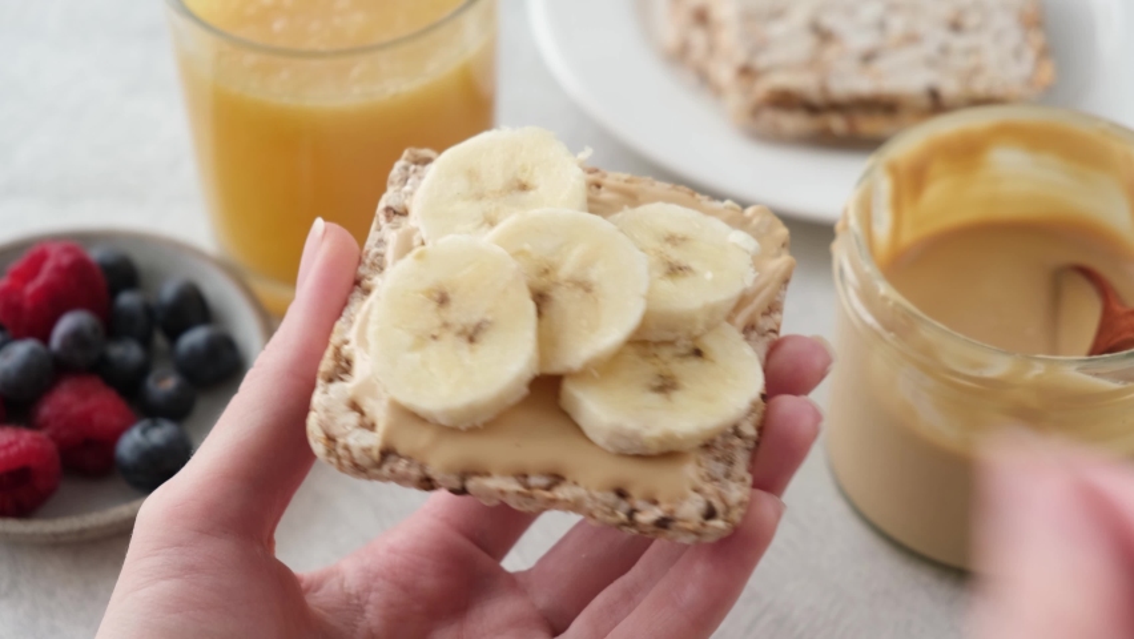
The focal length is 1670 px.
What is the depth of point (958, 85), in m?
0.420
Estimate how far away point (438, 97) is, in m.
0.367
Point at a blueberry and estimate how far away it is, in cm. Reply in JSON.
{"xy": [152, 453], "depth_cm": 34.4}
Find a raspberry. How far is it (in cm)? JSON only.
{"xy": [83, 422], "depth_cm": 35.0}
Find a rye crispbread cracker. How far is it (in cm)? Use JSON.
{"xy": [539, 493], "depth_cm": 26.9}
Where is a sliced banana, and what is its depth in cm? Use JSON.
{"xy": [666, 393], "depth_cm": 27.6}
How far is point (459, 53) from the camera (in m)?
0.367
